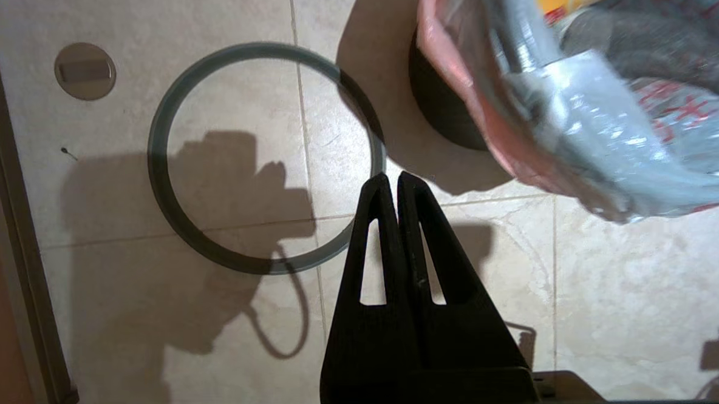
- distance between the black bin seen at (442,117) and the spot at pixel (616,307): 0.361 m
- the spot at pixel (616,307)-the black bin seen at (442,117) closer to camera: the black bin seen at (442,117)
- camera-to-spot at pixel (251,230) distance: 0.455 m
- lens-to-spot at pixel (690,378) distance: 0.568 m
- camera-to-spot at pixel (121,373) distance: 0.457 m
